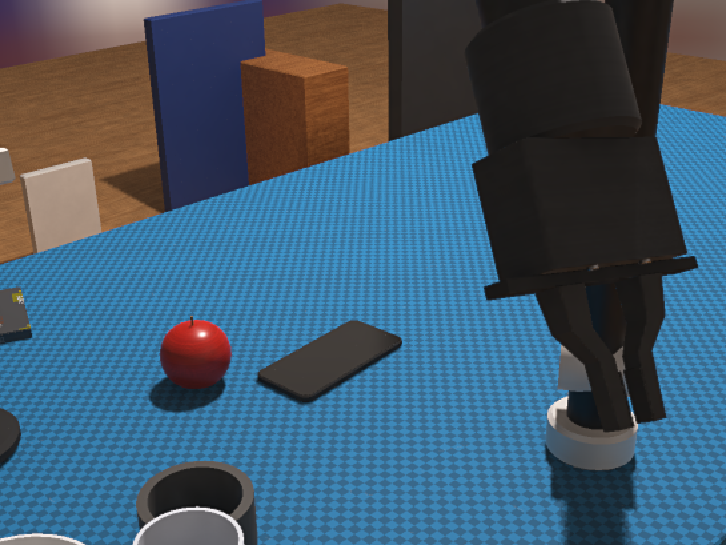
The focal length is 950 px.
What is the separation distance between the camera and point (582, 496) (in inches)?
32.26

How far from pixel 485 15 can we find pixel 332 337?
65.7cm

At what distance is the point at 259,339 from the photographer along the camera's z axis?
3.526 feet

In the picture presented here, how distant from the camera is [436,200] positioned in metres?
1.46

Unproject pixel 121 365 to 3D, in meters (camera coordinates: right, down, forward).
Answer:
(-0.262, 0.102, 1.024)

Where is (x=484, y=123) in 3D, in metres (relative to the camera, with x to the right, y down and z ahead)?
(0.054, -0.067, 0.431)

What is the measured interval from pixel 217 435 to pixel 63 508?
0.16m

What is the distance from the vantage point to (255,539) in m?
0.76

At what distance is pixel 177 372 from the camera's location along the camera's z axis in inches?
37.24

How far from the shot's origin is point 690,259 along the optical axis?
455mm

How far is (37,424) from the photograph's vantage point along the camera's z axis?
0.92 metres

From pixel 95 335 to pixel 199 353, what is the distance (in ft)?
0.68

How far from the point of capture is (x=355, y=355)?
102.3 cm

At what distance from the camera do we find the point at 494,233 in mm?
410

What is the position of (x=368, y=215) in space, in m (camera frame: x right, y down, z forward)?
(0.007, -0.084, 1.411)
